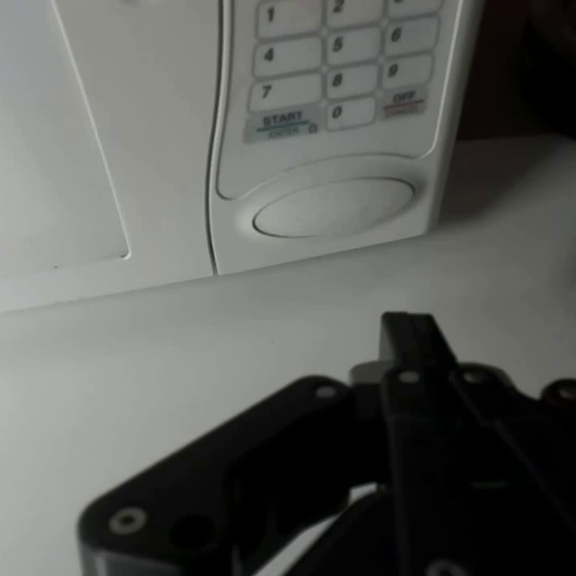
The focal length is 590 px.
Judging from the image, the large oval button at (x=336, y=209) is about 0.063m long.
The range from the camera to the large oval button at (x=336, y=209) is 0.229m.
